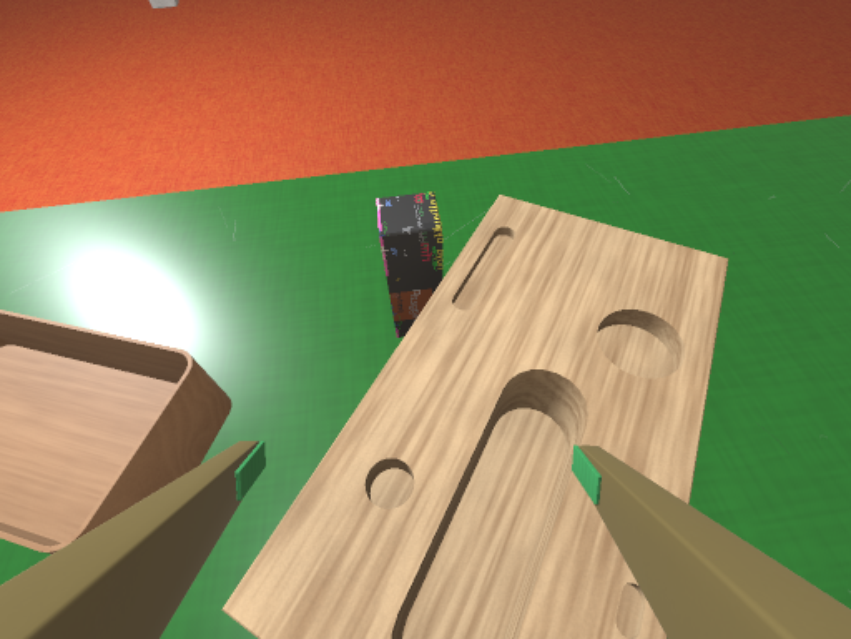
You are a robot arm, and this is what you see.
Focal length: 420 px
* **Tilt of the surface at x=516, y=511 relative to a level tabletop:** 0°
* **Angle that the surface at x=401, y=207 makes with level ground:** 0°
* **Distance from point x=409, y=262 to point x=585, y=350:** 9 centimetres
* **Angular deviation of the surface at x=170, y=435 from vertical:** 0°
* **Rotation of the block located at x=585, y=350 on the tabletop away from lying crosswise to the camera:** 62°
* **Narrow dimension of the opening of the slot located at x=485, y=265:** 1 centimetre
